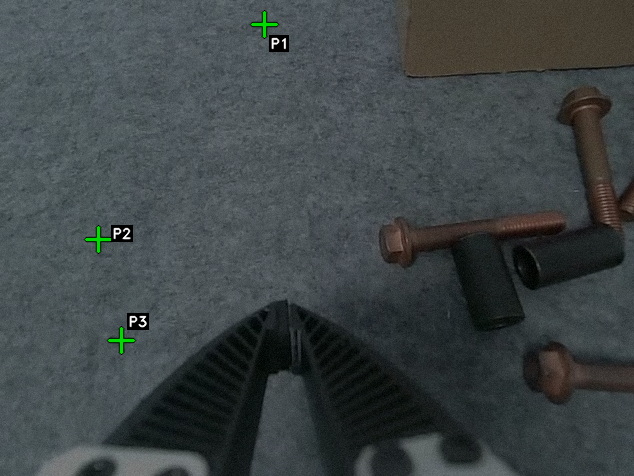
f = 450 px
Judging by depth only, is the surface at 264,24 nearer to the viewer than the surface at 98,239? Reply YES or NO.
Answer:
NO
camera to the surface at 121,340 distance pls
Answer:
0.184 m
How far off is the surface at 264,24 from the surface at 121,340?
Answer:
0.193 m
